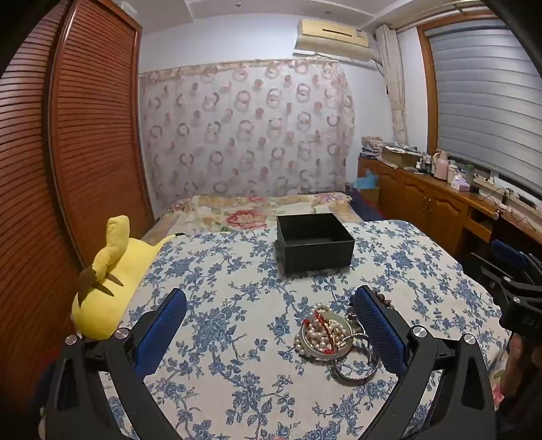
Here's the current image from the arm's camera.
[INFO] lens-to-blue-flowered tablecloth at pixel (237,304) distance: 0.30 metres
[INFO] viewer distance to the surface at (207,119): 1.84 metres
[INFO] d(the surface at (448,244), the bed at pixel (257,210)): 1.40 metres
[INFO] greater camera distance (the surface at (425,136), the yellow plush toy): the surface at (425,136)
